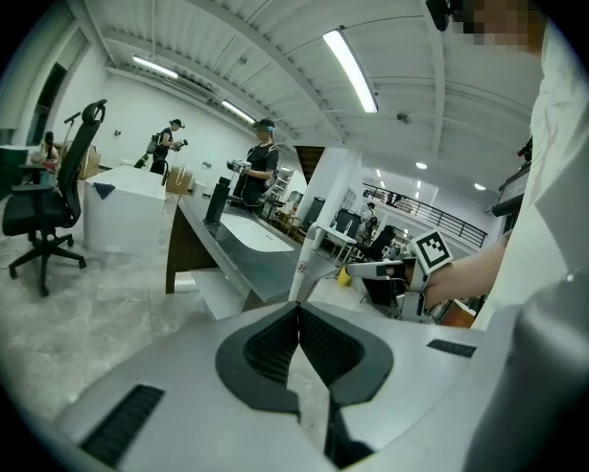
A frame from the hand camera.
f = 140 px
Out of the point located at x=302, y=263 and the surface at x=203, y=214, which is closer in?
point located at x=302, y=263

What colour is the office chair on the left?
The office chair on the left is black.

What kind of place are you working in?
I'm in a large, bright indoor workspace with white walls and ceiling lights.

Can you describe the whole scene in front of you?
My gripper's dark jaws are in the foreground, and beyond them is a large room with desks, an office chair and cardboard boxes. Several people are around the room, some of them standing and holding equipment. Someone close by on the right has a black-and-white square marker near their wrist.

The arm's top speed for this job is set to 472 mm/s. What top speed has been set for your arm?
472 mm/s.

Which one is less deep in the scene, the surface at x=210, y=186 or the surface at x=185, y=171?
surface at x=185, y=171

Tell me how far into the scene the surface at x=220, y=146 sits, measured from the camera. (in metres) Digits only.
3.78

